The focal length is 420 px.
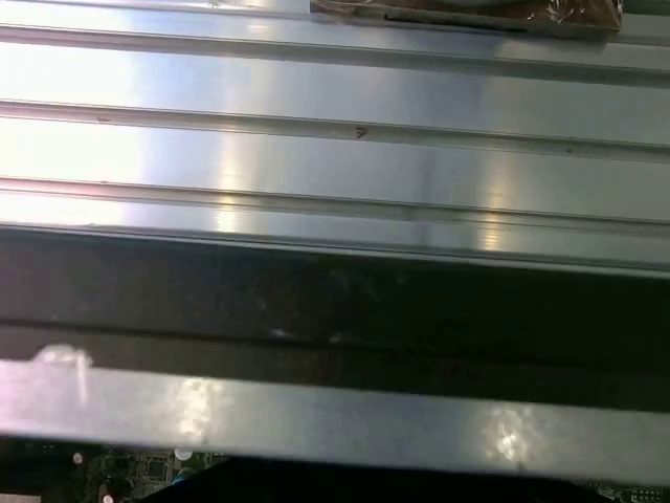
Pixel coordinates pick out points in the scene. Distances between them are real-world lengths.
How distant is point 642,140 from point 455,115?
0.10 meters

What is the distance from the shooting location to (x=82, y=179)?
210 mm

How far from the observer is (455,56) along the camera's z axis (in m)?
0.22

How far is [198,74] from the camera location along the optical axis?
21.4cm

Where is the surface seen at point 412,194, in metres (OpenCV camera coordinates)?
(0.042, -0.033, 0.217)

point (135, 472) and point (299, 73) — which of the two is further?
point (299, 73)

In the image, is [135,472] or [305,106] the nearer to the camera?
[135,472]

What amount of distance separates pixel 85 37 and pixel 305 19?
0.12 meters

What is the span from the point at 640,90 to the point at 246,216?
0.22 m

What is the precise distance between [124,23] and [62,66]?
39 mm

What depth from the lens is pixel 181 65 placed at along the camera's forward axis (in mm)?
213

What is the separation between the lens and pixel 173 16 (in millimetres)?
218

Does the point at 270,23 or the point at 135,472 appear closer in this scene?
the point at 135,472

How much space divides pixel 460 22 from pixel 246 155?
13.3 cm

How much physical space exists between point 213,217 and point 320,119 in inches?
2.99

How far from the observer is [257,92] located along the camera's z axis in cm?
21.6

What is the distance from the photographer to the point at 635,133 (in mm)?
217

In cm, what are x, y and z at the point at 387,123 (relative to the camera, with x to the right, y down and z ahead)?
(2.9, -7.1, 21.8)

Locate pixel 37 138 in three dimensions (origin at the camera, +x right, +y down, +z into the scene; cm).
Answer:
(-15.2, -6.1, 21.1)

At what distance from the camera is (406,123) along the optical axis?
8.58 inches

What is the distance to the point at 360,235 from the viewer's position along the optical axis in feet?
0.71
